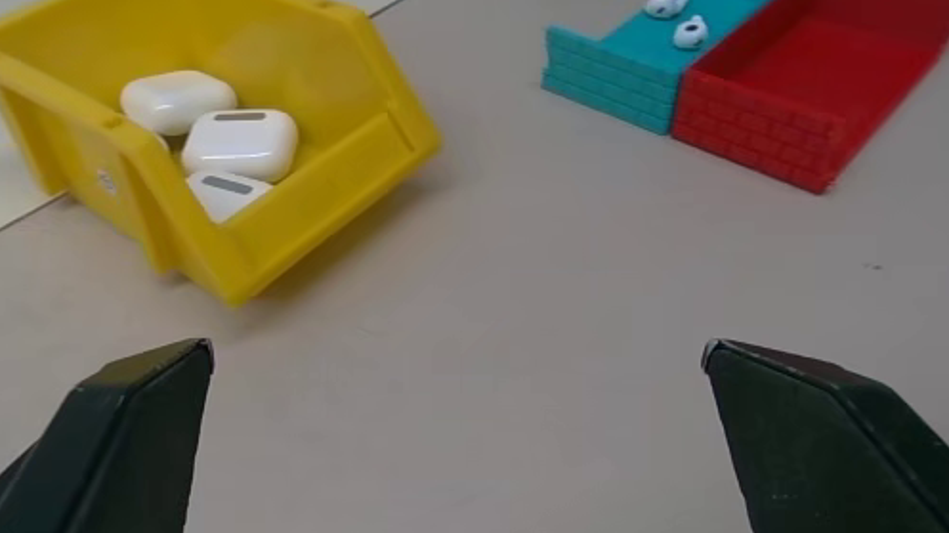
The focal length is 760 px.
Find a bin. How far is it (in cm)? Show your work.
Pixel: (304, 54)
Edge pixels: (65, 192), (341, 4)
Span in the image = sqrt((341 - 65)^2 + (192 - 4)^2) = 334 px
Physical span: about 14.6 cm
Distance = focal length * physical span / span in the image = 760 * 14.6 / 334 = 33.2 cm
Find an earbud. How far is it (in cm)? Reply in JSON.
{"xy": [665, 2], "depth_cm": 40.6}
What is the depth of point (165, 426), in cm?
8.1
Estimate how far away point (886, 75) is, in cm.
35.9
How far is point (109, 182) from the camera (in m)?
0.28
